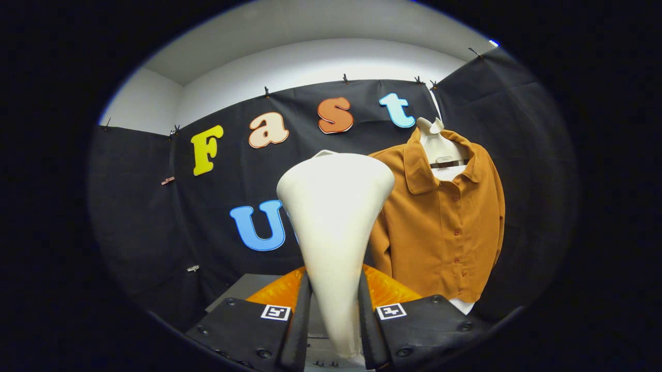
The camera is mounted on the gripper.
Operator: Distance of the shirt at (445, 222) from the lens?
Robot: 334mm
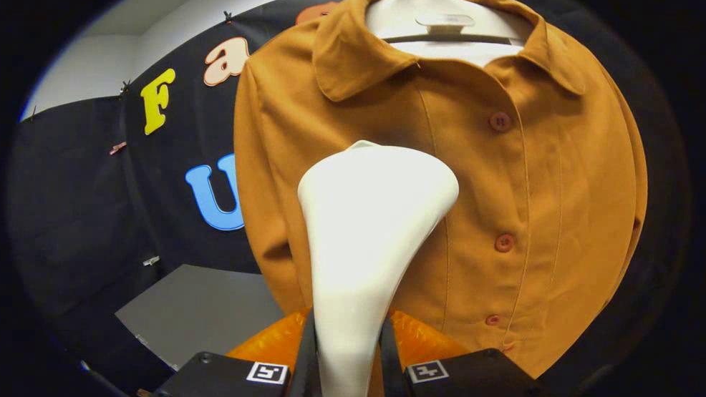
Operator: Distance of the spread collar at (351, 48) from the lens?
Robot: 131mm
